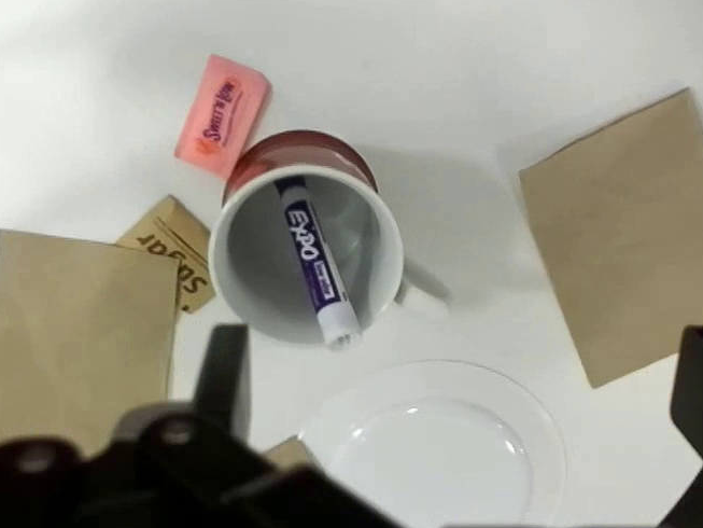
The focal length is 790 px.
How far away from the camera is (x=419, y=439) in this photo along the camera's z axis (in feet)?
1.693

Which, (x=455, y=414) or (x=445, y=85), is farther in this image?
(x=455, y=414)

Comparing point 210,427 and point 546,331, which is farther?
point 546,331

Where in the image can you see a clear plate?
[440,448]

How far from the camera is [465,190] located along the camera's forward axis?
0.462 metres

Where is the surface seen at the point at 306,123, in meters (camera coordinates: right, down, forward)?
(-0.026, -0.078, 0.440)

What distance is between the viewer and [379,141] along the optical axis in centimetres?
44.7

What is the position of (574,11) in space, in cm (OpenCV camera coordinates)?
(11.9, -13.6, 43.2)

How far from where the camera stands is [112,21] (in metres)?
0.412

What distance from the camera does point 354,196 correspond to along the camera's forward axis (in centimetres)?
44.8

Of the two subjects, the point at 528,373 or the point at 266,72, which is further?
the point at 528,373

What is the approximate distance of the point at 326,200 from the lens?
0.449m

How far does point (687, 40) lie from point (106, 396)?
395 millimetres

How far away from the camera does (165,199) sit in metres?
0.446

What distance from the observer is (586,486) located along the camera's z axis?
1.770ft

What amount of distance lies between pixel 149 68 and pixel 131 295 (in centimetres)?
13.3

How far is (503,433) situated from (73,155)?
0.318 meters

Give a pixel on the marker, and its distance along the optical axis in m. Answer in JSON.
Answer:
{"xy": [315, 255], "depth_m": 0.391}

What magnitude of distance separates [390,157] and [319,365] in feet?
0.450
